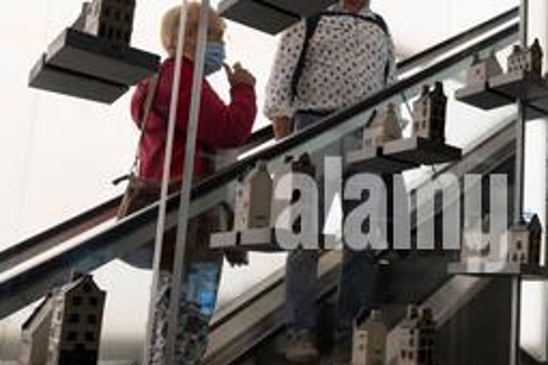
Q1. Looking at the picture, what's the actual width of the blue jeans near (308, 260)?
A1. 0.34 metres.

Q2. I'm trying to figure out if the woman with blonde hair near (200, 256) or the man with backpack near (312, 97) is closer to the camera. Which?
A2. The woman with blonde hair.

Q3. What is the distance between the camera and the blue jeans near (308, 260)?
A3. 3.40 metres.

